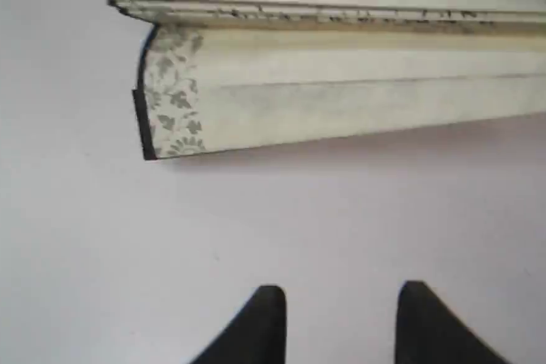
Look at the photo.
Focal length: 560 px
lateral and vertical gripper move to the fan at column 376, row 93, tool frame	right: 1.6 cm; up: 3.2 cm
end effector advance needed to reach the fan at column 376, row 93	10.4 cm
